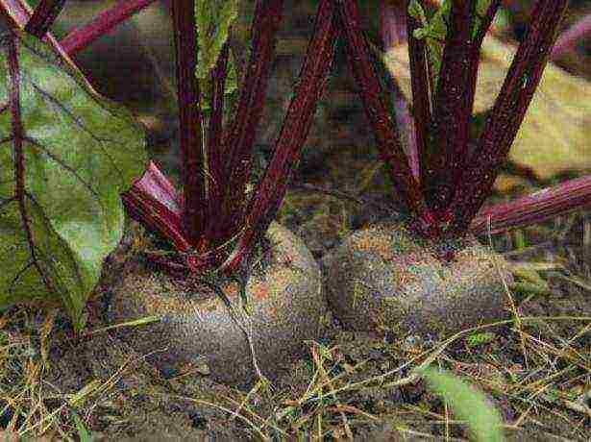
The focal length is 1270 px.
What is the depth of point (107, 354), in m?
0.523
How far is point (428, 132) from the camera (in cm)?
53.0
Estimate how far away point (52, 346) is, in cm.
52.8
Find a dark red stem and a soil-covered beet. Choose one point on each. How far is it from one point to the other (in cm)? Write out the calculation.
Dark red stem: at (216, 151), depth ≈ 49.7 cm
Soil-covered beet: at (223, 323), depth ≈ 51.5 cm
Difference across the image ≈ 6.9 cm
Depth difference = 51.5 - 49.7 = 1.8 cm
Total distance = √(difference across the image² + depth difference²) = √(6.9² + 1.8²) = 7.1 cm
